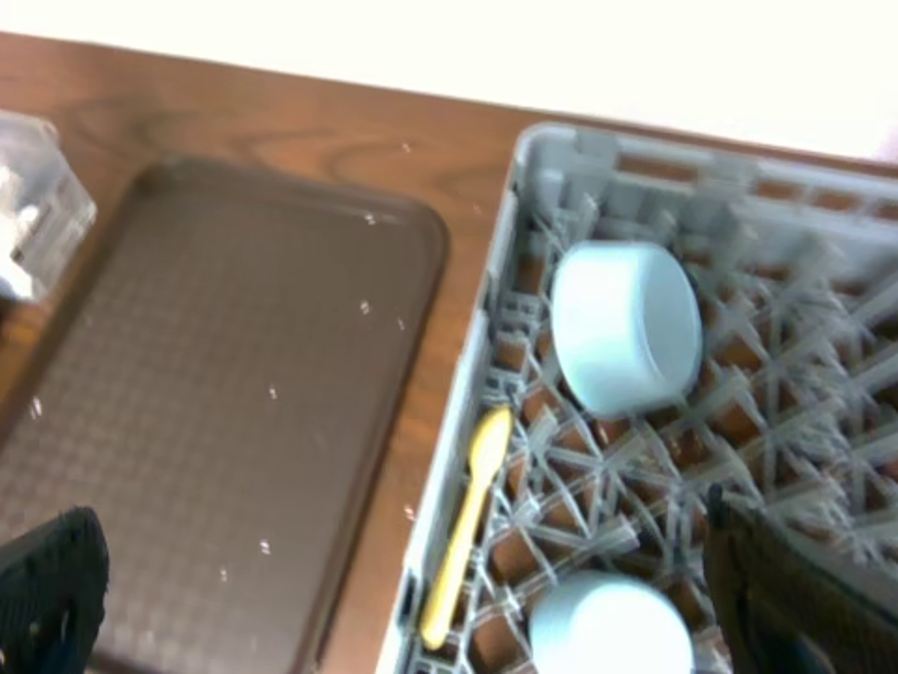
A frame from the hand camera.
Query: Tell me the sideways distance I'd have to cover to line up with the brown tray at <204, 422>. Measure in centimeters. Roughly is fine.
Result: left: 15
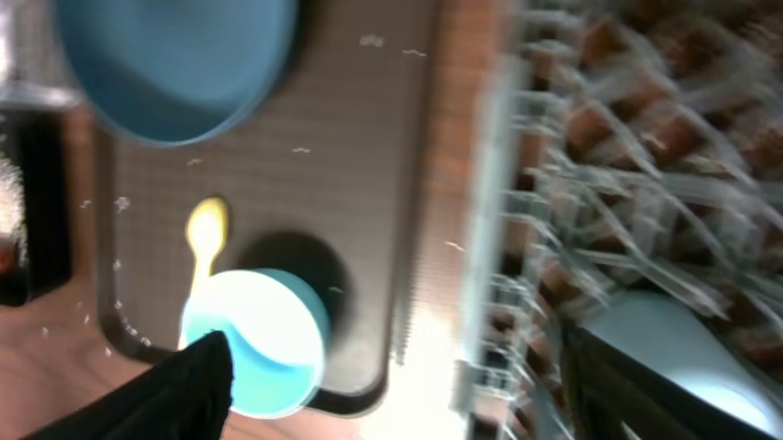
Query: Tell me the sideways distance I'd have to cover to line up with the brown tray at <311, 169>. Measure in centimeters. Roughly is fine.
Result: left: 6
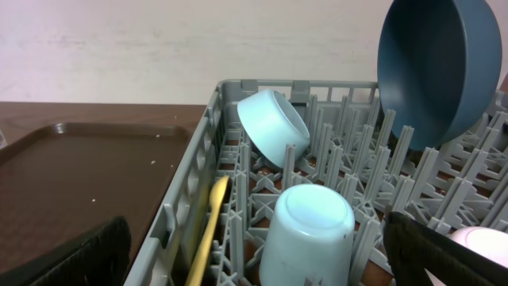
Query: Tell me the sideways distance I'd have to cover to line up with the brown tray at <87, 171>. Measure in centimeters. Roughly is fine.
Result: left: 25
